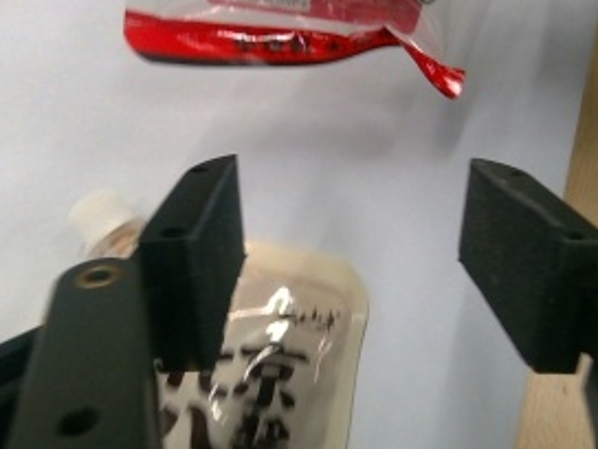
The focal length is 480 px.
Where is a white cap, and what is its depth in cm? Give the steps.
Location: (100, 212)
Opposite edges: (77, 230), (122, 199)
Span in pixels = sqrt((122 - 77)^2 + (230 - 199)^2) = 55 px
Actual span ≈ 1.7 cm
Distance from the camera = focal length * actual span / span in pixels = 480 * 1.7 / 55 = 14.8 cm
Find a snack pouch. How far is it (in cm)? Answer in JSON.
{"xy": [278, 3], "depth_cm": 15.6}
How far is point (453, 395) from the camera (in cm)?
14.8
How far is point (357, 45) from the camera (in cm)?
16.0
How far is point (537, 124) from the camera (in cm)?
21.2
